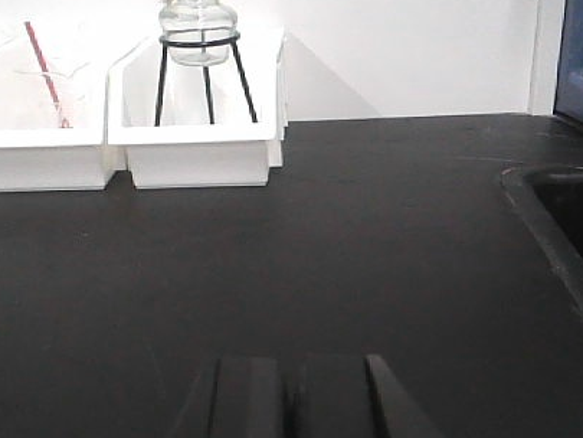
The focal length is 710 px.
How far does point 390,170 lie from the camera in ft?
2.31

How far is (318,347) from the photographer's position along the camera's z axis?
0.44m

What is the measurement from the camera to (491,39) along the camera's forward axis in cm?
82.5

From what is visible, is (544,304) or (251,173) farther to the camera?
(251,173)

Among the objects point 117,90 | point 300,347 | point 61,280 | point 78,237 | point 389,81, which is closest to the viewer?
point 300,347

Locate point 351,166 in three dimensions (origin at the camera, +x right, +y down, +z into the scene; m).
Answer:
(0.061, -0.053, 0.716)

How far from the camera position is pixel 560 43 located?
0.81 meters

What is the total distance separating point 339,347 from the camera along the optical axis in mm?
440

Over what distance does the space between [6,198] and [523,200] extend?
18.54 inches

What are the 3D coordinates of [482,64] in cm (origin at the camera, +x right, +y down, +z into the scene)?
(22.4, -18.2, 83.8)

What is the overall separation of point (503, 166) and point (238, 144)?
0.862 feet

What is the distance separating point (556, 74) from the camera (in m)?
0.82

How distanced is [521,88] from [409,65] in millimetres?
137

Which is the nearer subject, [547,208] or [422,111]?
[547,208]

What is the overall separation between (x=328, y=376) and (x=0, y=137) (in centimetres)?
60.9

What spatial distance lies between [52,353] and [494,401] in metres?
0.27

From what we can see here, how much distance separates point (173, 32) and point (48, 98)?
0.19 metres

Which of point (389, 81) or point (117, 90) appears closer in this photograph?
point (117, 90)

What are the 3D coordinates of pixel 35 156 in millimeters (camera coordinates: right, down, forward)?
(-239, -59, 668)

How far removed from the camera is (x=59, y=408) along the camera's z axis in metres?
0.40

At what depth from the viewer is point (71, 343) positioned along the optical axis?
1.493 ft

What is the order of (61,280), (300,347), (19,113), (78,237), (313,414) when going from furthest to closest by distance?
(19,113), (78,237), (61,280), (300,347), (313,414)

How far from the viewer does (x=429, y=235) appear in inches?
22.60
